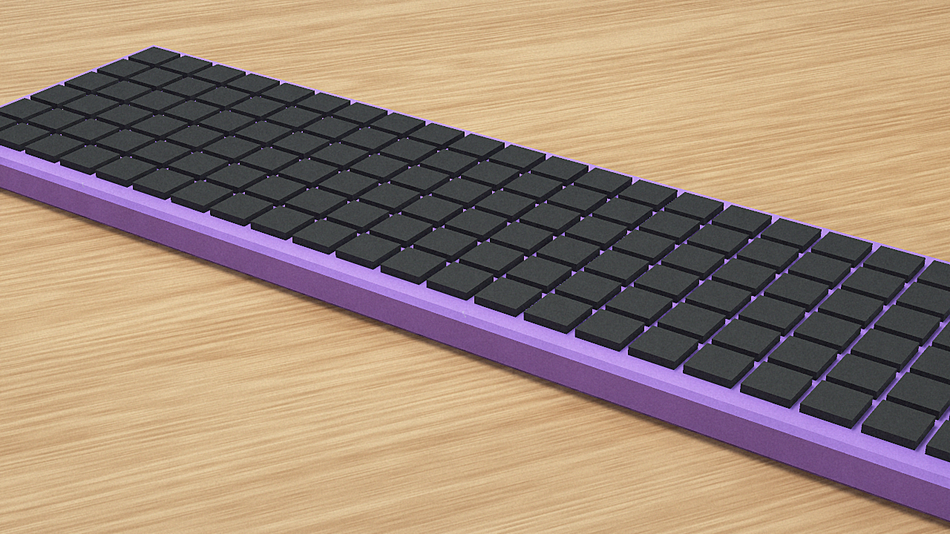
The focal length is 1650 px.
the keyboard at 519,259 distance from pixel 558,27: 11.1 inches
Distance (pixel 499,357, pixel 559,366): 0.9 inches
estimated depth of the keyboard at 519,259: 22.1 inches
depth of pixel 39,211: 24.6 inches
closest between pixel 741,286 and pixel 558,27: pixel 741,286
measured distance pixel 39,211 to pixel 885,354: 12.5 inches
